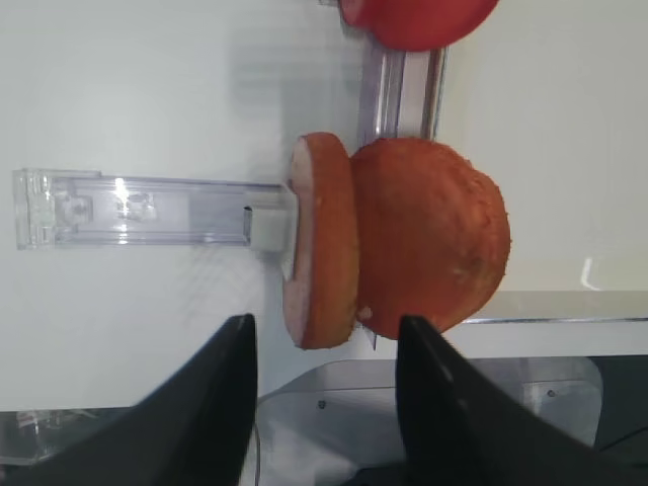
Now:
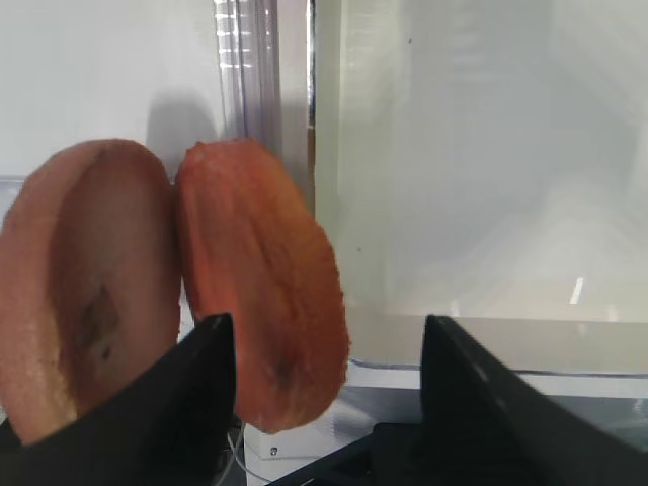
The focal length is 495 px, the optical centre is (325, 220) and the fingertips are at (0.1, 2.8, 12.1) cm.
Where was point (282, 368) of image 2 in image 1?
[476, 259]
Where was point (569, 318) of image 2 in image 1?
[580, 289]
